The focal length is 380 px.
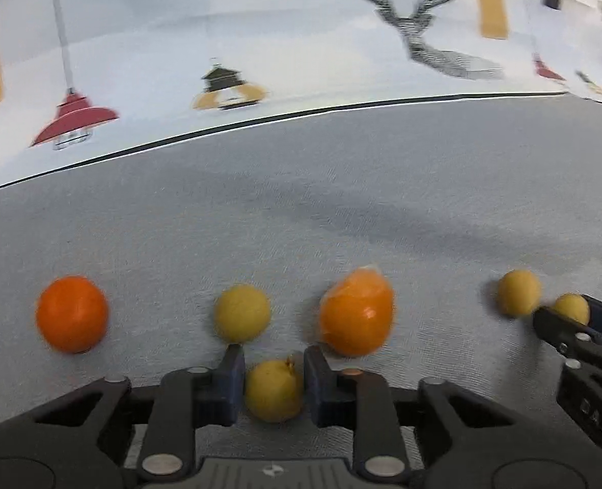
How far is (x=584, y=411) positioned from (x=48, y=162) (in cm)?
35.6

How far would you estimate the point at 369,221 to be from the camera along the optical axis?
0.722 feet

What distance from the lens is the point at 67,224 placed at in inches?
8.05

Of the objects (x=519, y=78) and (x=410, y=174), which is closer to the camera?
(x=410, y=174)

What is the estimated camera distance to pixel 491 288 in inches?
7.64

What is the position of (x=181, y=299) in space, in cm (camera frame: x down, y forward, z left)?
(2.7, 18.0, 5.9)

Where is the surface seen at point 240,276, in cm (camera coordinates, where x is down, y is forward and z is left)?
(1.6, 19.1, 3.1)

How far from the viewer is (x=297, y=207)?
0.223 m

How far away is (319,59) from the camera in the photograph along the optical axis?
0.335 meters

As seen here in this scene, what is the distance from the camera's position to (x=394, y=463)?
0.195ft

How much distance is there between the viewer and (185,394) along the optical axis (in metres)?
0.085

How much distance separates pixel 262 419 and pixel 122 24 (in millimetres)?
335

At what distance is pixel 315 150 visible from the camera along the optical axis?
25.9 cm

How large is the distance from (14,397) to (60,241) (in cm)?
9.8

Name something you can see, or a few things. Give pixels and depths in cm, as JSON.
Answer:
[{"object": "round orange", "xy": [72, 314], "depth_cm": 14.7}, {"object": "yellow fruit", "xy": [520, 292], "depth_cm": 17.9}]

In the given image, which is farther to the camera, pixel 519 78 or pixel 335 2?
pixel 519 78

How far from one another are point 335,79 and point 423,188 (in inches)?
5.87

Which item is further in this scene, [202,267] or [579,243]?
[579,243]
